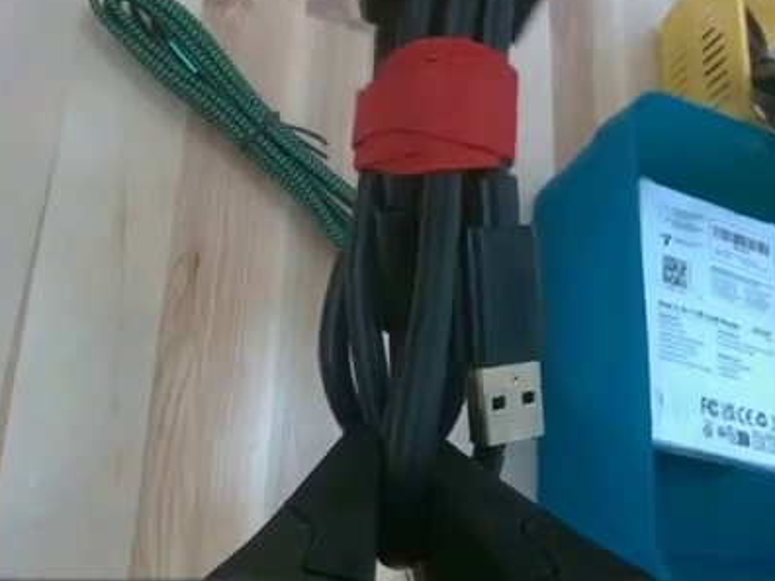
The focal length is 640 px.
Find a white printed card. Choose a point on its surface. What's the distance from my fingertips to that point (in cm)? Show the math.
Where the fingertips would meet: pixel (390, 451), depth: about 10.9 cm
White printed card: pixel (709, 321), depth: about 27.3 cm
Forward = object depth - fingertip depth = 27.3 - 10.9 = 16.4 cm
Right of the fingertips: about 15.4 cm
Down from the fingertips: about -2.8 cm
Distance = sqrt(forward^2 + right^2 + down^2) = sqrt(16.4^2 + 15.4^2 + (-2.8)^2) = 22.7 cm
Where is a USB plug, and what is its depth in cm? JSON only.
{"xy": [503, 396], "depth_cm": 9.8}
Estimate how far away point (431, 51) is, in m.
0.09
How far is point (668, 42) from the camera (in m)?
0.35
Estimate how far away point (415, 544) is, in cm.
8.8
